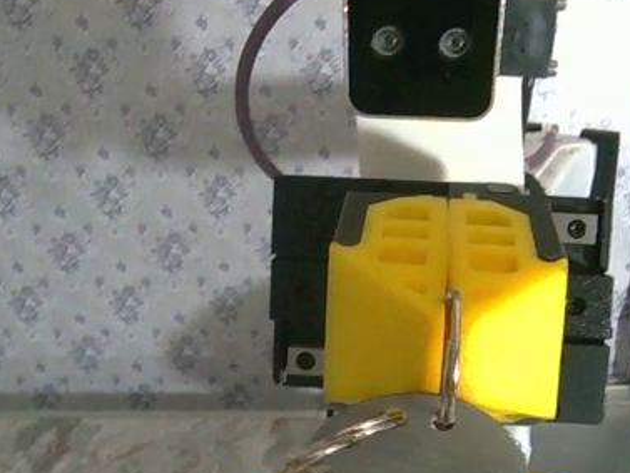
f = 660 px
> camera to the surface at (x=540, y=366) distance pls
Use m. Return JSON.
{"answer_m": 0.123}
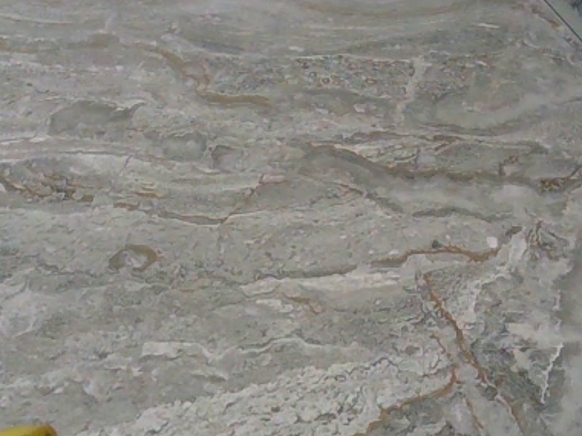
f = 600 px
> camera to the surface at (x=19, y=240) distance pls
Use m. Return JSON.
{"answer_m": 0.206}
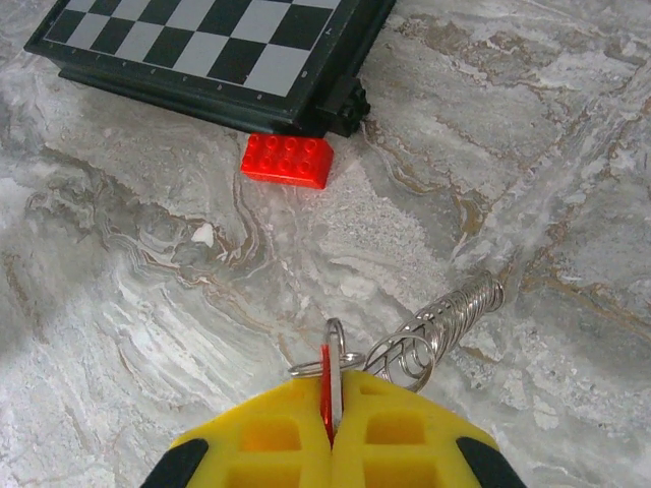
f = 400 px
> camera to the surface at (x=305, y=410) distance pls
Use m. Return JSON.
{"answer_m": 0.074}
